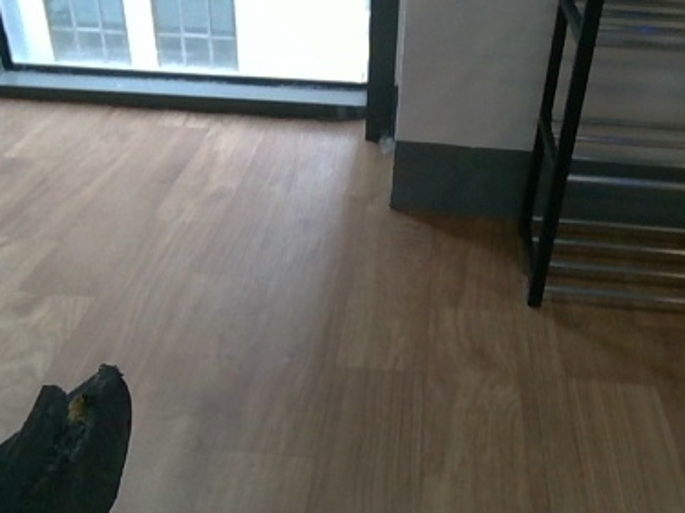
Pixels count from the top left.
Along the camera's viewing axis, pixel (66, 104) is 149.1 cm out.
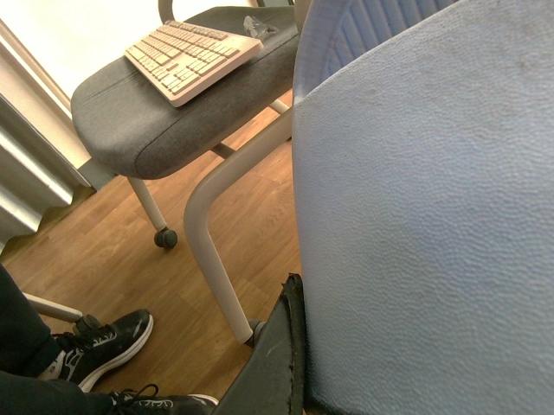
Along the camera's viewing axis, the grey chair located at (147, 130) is 41.6 cm out.
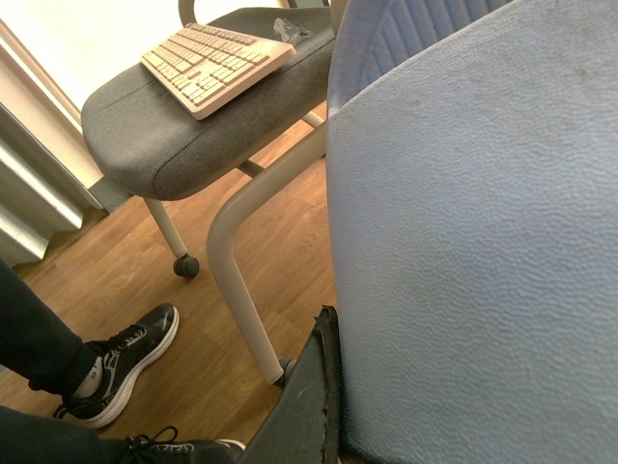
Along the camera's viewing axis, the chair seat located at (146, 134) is 45.0 cm out.
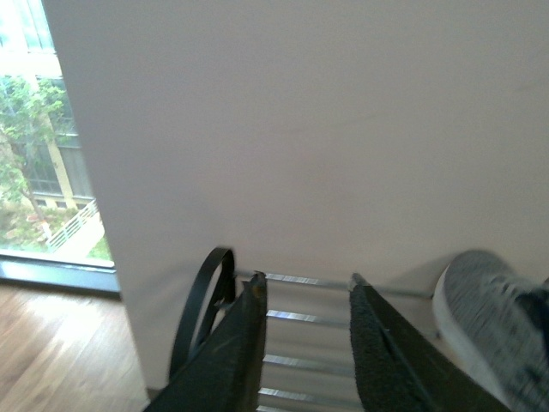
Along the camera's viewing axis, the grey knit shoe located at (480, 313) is 30.4 cm out.
